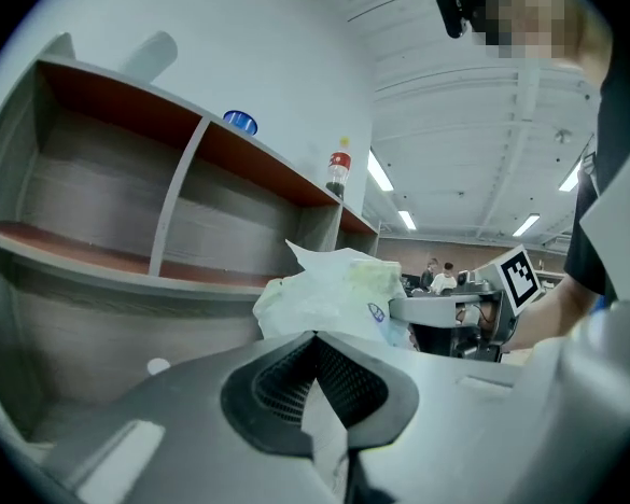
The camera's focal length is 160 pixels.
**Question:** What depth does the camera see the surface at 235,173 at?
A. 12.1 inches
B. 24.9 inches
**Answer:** A.

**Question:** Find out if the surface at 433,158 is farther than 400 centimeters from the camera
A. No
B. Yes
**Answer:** A.

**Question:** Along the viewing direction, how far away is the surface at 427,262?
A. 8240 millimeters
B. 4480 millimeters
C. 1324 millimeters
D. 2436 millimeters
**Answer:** B.

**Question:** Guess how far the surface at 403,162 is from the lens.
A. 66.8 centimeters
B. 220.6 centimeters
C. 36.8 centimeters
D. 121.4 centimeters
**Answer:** B.

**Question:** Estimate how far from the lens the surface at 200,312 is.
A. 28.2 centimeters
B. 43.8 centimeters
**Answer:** A.

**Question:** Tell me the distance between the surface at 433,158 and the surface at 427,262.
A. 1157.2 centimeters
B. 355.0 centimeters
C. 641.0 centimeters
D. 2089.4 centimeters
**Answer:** B.

